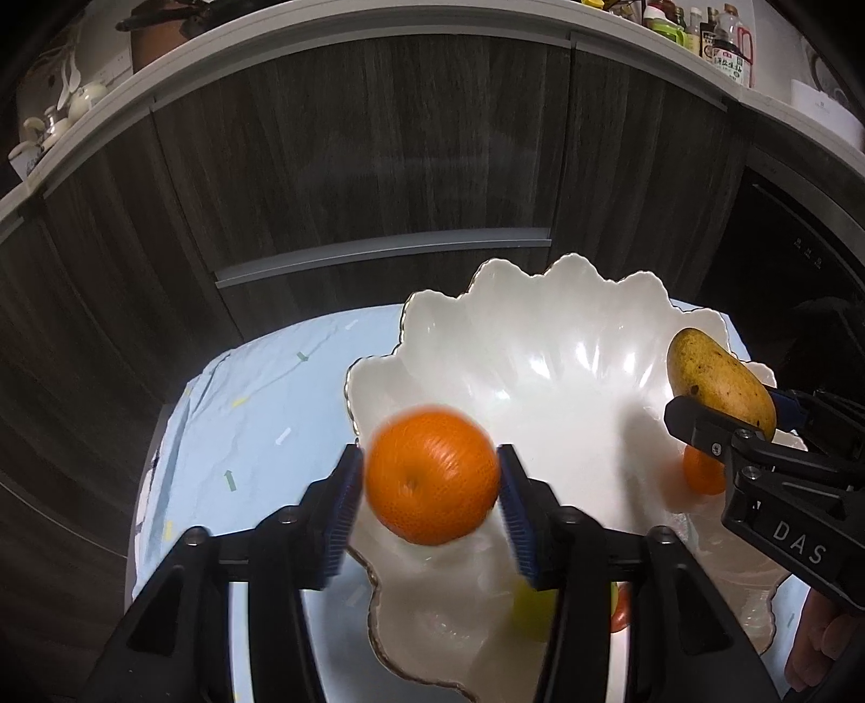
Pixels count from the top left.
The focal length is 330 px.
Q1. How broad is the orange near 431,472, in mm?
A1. Approx. 42 millimeters

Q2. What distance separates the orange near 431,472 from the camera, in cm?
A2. Approx. 9.0 centimeters

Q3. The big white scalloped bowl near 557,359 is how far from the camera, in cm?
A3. Approx. 22.4 centimeters

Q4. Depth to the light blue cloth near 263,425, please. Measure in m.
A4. Approx. 0.211 meters

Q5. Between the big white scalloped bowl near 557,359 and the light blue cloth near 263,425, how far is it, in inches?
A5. Approx. 8.4 inches

